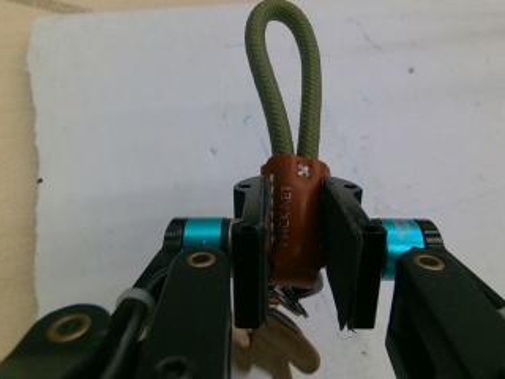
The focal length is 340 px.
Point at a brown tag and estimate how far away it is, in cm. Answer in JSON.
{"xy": [295, 172], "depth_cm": 11.2}
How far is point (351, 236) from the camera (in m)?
0.080
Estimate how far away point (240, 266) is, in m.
0.079
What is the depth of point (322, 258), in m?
0.104
